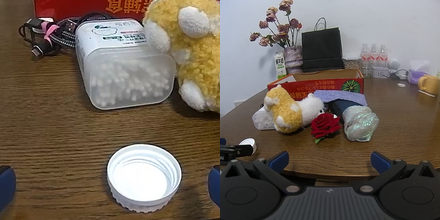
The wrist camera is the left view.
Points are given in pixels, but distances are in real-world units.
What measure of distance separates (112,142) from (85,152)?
2.0cm

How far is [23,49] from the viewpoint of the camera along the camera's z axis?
30.8cm

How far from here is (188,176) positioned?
18.5 centimetres

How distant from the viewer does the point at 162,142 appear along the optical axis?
0.682ft

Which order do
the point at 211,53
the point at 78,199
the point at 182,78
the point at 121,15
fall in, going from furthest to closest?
the point at 121,15
the point at 182,78
the point at 211,53
the point at 78,199

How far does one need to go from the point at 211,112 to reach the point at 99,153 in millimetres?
99

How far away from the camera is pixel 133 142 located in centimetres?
20.7

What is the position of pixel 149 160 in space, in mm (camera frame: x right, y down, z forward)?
(24, 30, 177)

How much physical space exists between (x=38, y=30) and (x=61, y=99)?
3.97 inches

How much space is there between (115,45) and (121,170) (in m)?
0.096

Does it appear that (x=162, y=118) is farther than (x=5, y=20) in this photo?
No

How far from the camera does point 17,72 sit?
10.71 inches

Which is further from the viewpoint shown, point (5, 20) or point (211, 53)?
point (5, 20)

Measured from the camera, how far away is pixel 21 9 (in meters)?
0.402

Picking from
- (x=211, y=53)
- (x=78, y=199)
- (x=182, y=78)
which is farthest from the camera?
(x=182, y=78)

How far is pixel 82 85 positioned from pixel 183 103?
0.281 feet

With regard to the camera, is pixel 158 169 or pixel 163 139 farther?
pixel 163 139

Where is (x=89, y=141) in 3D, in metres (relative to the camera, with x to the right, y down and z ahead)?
(-0.014, 0.021, 0.207)

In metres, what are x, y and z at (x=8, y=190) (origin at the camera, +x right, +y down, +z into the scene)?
(-0.047, 0.038, 0.132)

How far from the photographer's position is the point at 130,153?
17.9cm

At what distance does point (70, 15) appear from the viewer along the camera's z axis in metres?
0.350

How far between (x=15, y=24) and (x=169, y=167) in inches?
11.13

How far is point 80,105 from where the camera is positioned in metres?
0.237
